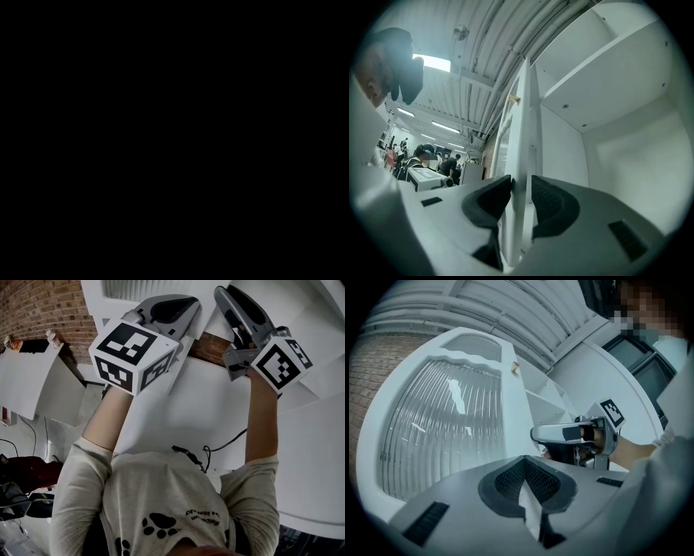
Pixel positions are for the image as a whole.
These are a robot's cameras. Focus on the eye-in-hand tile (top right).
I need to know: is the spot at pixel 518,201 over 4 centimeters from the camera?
Yes

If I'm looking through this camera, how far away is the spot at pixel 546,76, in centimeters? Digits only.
30.2

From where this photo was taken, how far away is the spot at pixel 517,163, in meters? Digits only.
0.109

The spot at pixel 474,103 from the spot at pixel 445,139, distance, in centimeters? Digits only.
389.9

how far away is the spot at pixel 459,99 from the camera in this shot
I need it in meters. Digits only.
1.663

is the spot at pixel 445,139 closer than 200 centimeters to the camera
No

